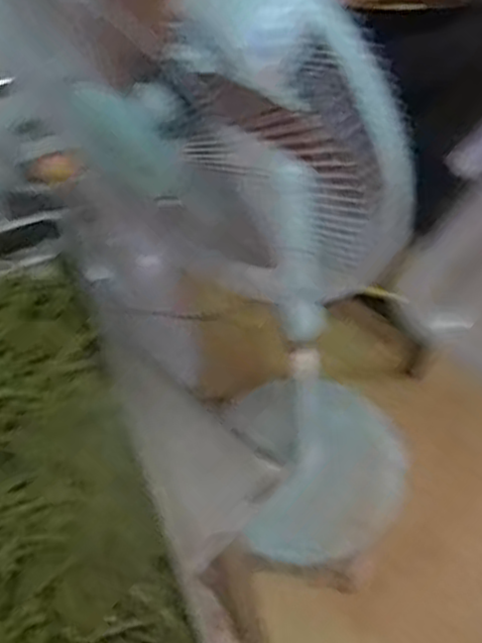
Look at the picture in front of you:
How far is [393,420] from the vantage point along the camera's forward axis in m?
1.331

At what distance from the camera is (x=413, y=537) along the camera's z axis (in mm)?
1329

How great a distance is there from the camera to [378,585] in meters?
1.313

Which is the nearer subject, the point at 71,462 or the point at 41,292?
the point at 71,462

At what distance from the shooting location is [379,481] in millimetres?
1345

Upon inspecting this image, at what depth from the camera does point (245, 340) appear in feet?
5.426

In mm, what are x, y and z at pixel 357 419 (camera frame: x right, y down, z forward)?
(196, 165, 1349)

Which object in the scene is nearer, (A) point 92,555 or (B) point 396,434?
(A) point 92,555

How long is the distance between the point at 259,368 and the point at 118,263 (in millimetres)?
563

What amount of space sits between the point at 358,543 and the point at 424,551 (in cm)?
10.9

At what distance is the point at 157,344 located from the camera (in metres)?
1.462

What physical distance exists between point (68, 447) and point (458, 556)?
31.94 inches

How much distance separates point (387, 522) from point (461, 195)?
21.99 inches

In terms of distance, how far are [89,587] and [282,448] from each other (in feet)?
2.285

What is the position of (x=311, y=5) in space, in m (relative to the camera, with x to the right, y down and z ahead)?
(0.044, -0.195, 0.499)

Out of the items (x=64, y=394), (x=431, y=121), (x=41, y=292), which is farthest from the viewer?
(x=431, y=121)

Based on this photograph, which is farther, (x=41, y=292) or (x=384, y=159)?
(x=41, y=292)

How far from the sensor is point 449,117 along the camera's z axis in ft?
3.710

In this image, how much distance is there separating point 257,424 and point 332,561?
25.7 cm

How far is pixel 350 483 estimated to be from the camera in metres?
1.348

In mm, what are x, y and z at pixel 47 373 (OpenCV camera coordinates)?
(-187, 51, 783)

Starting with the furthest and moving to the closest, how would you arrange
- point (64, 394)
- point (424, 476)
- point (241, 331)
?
point (241, 331) → point (424, 476) → point (64, 394)

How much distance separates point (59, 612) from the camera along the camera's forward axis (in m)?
0.663
